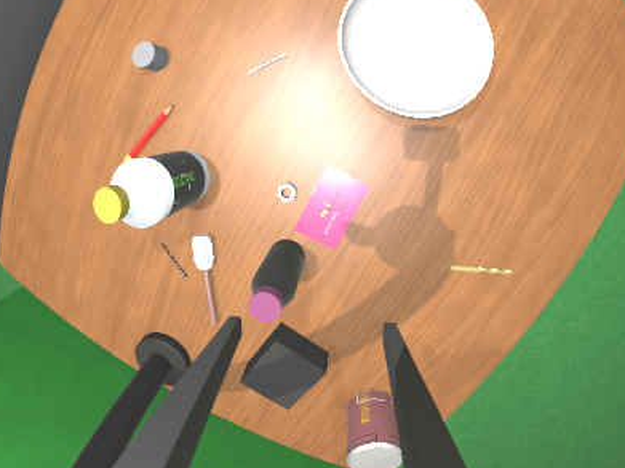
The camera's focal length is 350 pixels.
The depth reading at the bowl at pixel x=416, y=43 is 338 millimeters.
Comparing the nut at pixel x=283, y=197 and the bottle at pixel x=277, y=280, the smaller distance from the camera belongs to the bottle.
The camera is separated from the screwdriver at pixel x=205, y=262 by 414 millimeters.
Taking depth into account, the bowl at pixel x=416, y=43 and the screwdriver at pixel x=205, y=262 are 350 millimeters apart.
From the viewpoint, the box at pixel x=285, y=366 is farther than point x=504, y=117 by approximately 66 millimeters.
